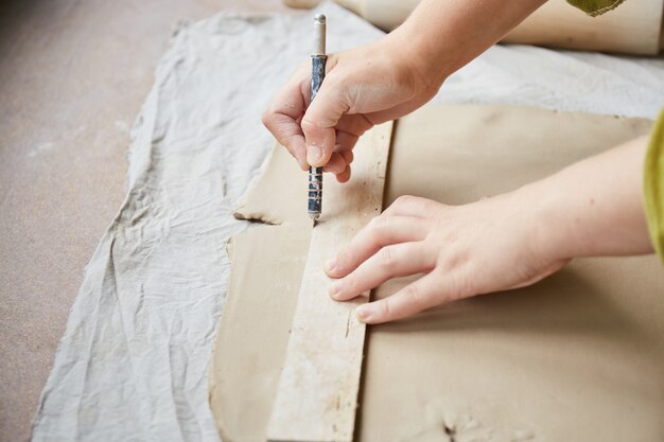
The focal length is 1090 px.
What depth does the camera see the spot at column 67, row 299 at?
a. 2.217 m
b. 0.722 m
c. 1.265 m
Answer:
b.
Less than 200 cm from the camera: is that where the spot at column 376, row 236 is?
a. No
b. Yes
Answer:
b.
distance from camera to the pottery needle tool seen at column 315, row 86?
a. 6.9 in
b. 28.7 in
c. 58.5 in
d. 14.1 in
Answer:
b.
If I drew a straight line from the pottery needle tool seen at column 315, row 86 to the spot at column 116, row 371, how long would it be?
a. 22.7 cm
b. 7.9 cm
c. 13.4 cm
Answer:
a.
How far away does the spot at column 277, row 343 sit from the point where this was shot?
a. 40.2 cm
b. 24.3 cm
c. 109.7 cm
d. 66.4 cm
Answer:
d.
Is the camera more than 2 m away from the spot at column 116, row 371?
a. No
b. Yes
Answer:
a.
